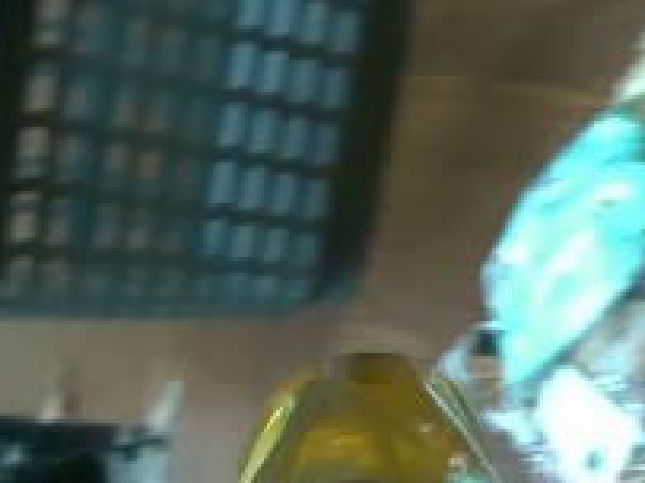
viewer distance to the point at <630, 27>	51.1cm.
viewer distance to the point at <509, 55>	60.1cm.
viewer distance to the point at <360, 344>	70.8cm.
